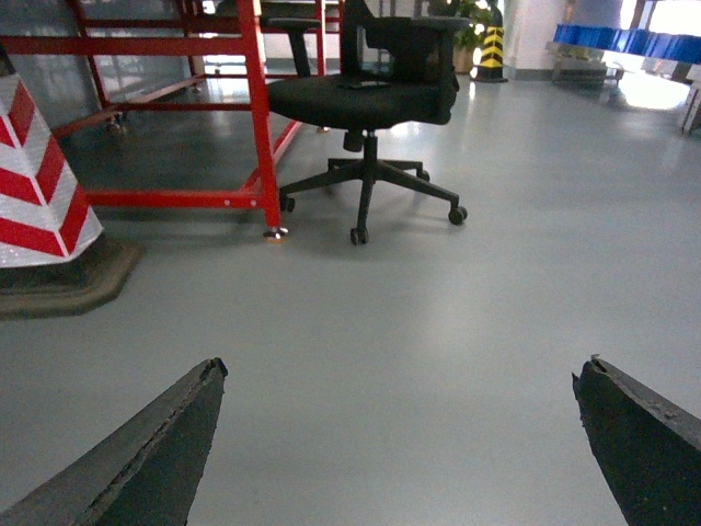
(1) Does the gap between the lens and pixel 49,140 exceed 80 inches?
Solution: nope
(2) Would you say pixel 37,261 is behind pixel 130,429, depth-wise, from the camera's view?
Solution: yep
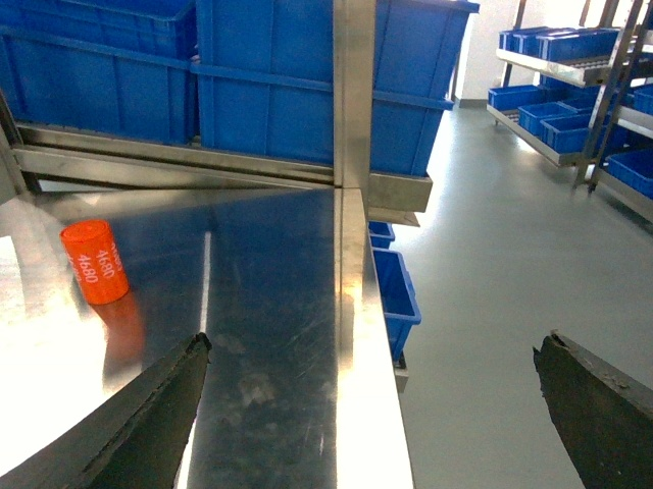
(3) Does the gap between the lens and pixel 163,434 exceed 8 inches?
Solution: nope
(4) Would you say pixel 278,332 is behind pixel 242,196, depth-wise, from the camera's view?
Solution: nope
